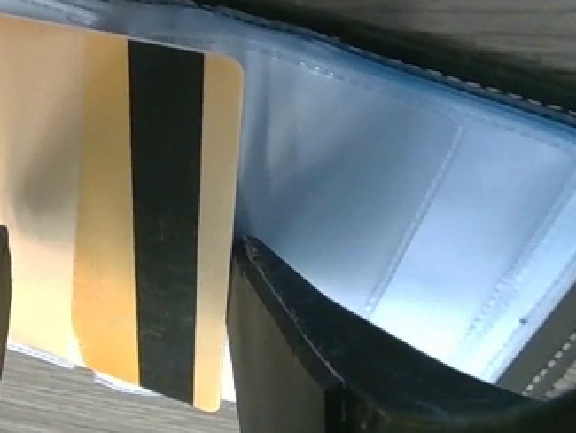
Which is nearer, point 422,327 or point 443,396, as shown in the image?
point 443,396

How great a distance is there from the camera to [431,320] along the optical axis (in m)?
0.150

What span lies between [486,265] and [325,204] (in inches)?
1.12

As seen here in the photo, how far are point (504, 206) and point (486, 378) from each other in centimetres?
4.2

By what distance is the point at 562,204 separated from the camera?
0.129 m

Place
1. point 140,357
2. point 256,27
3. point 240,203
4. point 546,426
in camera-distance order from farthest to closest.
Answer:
point 140,357
point 240,203
point 256,27
point 546,426

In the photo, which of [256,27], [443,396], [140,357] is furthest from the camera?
[140,357]

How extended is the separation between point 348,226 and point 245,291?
0.081ft

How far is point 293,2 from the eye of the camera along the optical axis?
0.401 feet

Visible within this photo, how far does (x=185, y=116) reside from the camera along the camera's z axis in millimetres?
128

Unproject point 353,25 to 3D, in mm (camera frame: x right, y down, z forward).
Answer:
(10, -30, 123)

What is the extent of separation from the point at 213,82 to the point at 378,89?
2.6cm

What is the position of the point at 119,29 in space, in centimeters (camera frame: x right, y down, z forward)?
(-2.8, -3.1, 12.3)

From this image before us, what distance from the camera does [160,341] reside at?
16.5cm

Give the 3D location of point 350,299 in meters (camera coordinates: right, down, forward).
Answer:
(0.011, 0.015, 0.151)

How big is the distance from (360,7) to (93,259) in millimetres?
73

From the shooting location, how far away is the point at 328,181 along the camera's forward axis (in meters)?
0.136

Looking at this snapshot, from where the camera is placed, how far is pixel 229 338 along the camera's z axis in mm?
152

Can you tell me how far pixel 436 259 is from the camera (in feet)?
0.463

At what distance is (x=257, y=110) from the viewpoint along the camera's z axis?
0.425 feet

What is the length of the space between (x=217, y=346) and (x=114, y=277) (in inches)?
1.03

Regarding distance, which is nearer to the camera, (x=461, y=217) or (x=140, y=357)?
(x=461, y=217)

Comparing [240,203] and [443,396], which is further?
[240,203]
